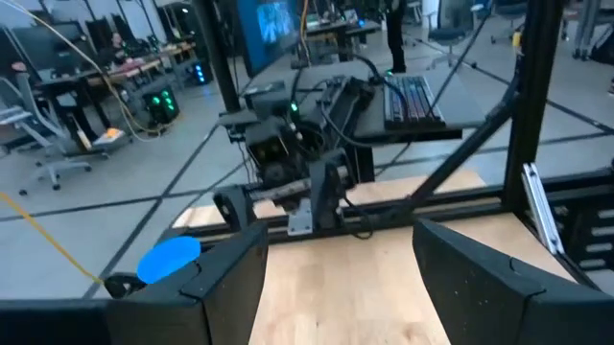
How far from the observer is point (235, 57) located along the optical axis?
0.840 meters

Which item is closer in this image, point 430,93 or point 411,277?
point 411,277

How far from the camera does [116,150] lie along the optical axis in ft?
12.769

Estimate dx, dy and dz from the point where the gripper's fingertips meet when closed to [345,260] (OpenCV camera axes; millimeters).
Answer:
(56, 135, 458)

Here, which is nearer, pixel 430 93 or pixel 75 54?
pixel 430 93

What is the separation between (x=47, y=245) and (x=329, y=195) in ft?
9.375

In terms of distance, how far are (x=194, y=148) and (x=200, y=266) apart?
12.097 ft

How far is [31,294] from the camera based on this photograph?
1.909 metres

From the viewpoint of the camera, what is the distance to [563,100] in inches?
115.38

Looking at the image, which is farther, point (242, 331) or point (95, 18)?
point (95, 18)

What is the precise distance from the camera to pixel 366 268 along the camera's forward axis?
54.2 centimetres

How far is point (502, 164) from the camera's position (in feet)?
6.957

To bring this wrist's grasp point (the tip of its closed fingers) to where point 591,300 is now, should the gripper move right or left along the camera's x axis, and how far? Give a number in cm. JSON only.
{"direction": "right", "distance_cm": 3.7}

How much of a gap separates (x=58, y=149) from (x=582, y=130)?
17.230 ft

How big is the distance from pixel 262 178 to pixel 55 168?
4076 millimetres

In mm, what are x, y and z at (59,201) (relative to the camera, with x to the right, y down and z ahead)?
(-2393, 248, 2947)

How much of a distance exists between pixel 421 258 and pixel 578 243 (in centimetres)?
72.6

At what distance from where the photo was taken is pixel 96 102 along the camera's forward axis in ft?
12.423

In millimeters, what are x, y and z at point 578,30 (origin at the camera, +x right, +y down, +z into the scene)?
(3385, -1833, 3872)

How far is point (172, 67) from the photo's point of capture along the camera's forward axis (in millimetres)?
5048

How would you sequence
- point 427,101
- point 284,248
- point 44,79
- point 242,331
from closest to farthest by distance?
point 242,331
point 284,248
point 427,101
point 44,79

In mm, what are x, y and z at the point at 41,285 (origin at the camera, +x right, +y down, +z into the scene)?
(-1709, 698, 1963)

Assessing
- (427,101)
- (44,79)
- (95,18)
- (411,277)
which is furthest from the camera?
(95,18)

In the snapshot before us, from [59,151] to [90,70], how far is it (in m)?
1.041

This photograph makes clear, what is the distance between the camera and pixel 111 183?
3102 millimetres

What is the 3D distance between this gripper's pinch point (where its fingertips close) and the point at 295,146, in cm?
30.3

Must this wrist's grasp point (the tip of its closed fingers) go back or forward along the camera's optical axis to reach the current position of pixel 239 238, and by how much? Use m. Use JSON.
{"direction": "back", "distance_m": 0.018}
